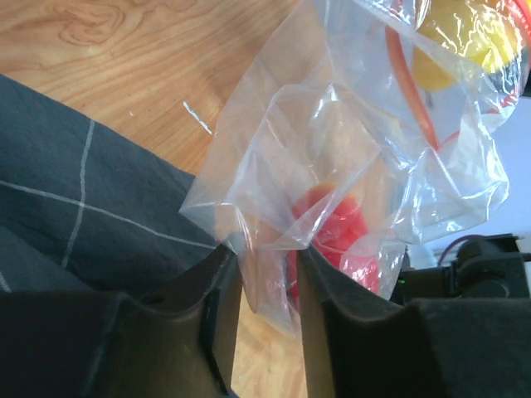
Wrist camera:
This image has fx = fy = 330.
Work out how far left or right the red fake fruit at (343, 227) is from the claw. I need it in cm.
Best guess: 3.5 centimetres right.
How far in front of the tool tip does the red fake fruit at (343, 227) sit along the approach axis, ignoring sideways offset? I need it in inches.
0.4 inches along the approach axis.
